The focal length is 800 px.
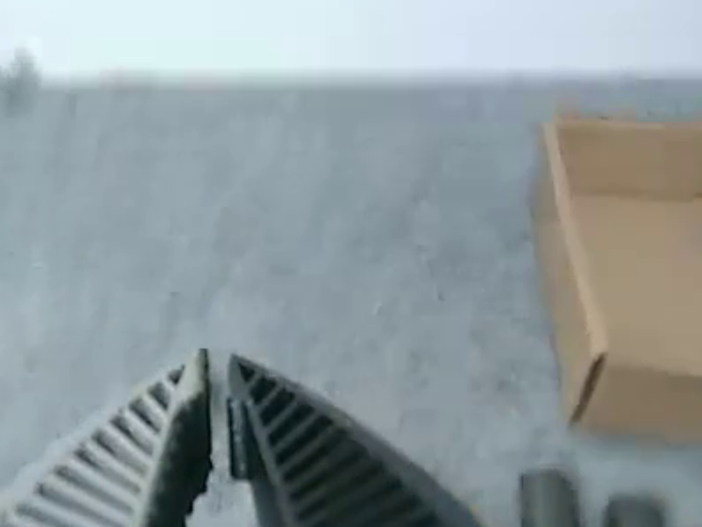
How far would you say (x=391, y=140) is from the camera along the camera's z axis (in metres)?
0.426

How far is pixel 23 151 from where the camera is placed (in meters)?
0.412

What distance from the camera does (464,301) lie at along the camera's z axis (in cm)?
34.5

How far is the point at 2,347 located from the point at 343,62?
0.978 ft

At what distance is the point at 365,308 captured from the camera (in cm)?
34.0

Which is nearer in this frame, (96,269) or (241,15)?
(96,269)

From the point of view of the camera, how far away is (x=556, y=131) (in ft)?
1.219

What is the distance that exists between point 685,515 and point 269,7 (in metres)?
0.366

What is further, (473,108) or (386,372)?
(473,108)

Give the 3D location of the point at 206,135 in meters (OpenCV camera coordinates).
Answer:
(-0.079, -0.069, 0.426)

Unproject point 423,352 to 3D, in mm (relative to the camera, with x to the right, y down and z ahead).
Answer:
(29, 36, 323)

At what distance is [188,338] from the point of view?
0.323 m

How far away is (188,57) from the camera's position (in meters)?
0.518

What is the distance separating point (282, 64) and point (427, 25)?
3.82 inches

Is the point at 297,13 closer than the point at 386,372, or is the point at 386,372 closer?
the point at 386,372

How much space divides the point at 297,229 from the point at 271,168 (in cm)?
4.8

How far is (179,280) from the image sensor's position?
34.8 cm

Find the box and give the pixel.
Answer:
[577, 324]
